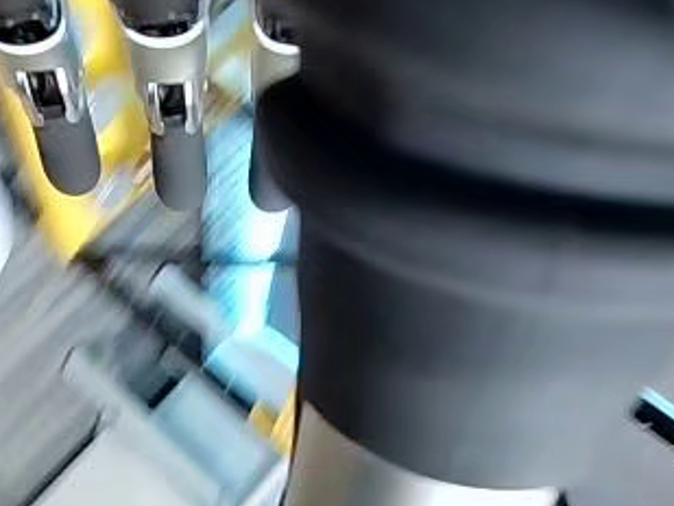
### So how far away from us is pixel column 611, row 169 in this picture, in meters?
0.081 m.

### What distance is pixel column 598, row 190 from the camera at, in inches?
3.3 in.

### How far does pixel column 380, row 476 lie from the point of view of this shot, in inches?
4.3 in.

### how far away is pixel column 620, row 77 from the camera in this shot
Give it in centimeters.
7.2 cm.

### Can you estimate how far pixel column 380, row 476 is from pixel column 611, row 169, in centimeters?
5.9 cm.

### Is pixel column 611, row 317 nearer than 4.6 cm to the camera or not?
No.

